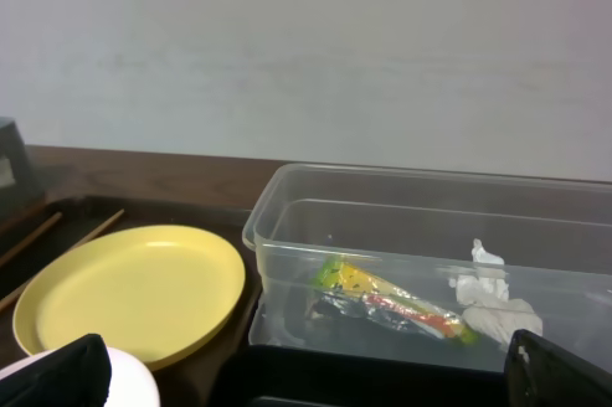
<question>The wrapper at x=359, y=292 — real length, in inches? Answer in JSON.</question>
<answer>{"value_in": 4.2}</answer>
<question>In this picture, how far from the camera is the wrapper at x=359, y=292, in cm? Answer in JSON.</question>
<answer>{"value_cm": 27.7}</answer>
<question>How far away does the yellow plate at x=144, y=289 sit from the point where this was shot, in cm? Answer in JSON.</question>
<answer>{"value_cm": 36.2}</answer>
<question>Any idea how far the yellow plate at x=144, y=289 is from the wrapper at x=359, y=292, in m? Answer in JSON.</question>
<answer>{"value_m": 0.200}</answer>
